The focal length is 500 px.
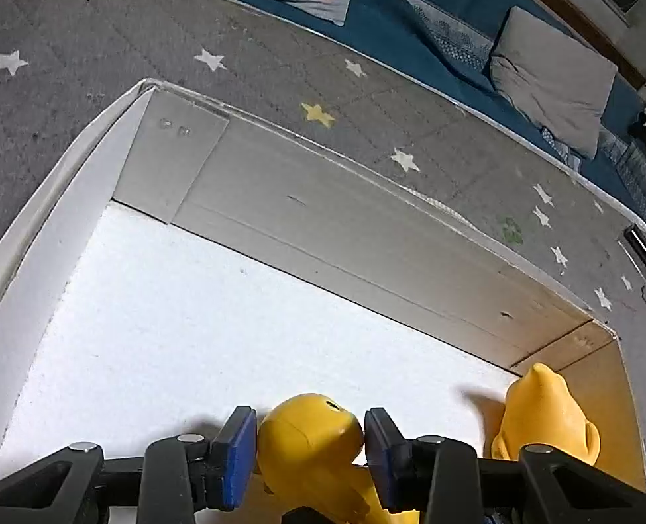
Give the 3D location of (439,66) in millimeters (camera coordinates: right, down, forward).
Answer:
(390, -660, 1530)

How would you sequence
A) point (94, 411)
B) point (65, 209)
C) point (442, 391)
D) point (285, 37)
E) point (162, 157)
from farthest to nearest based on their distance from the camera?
point (285, 37) → point (442, 391) → point (162, 157) → point (94, 411) → point (65, 209)

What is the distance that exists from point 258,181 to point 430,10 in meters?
1.736

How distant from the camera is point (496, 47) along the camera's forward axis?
5.719 feet

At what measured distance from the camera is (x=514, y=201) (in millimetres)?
430

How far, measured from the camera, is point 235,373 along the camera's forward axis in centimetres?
19.2

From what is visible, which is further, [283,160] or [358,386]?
[358,386]

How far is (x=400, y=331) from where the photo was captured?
0.252 meters

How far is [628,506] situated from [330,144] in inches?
11.46

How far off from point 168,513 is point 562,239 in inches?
18.15

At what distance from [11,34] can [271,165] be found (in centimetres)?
21.2

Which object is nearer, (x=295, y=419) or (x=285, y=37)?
(x=295, y=419)

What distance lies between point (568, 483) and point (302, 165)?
14.5cm

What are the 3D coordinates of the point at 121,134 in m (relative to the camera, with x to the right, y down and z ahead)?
(-0.070, -0.046, 0.158)

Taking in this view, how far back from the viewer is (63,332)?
163 mm

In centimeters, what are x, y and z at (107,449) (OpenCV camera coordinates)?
(-7.4, 6.3, 14.8)

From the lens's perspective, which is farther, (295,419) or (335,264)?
(335,264)

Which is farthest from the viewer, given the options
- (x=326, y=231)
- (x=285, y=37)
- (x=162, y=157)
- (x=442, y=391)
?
(x=285, y=37)

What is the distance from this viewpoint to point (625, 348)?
40.0cm

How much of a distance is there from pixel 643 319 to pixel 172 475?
21.58 inches

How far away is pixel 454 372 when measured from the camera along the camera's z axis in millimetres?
256

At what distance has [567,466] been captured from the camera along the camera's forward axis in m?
0.081

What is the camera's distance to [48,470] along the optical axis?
0.247ft
